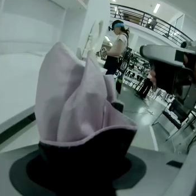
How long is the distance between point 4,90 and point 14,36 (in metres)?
0.584

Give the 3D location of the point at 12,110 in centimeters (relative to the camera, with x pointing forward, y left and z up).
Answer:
(8.1, 12.2, -2.0)

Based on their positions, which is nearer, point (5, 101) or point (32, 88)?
point (5, 101)

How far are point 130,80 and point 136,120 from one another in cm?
263.4

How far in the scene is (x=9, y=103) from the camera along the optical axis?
3.47 inches

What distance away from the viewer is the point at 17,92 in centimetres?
11.3

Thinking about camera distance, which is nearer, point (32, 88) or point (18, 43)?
point (32, 88)

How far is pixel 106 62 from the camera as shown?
52.47 inches

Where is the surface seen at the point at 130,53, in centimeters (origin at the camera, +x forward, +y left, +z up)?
(122.6, -51.5, 67.8)

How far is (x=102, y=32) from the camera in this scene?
173.2 centimetres

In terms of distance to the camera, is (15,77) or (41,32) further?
(41,32)

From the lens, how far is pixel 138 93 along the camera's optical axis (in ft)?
10.805

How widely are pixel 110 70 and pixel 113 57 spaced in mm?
220

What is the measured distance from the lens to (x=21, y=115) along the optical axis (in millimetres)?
89

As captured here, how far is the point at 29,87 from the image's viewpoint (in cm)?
14.4

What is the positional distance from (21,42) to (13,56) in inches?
8.26

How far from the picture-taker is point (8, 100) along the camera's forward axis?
0.090m
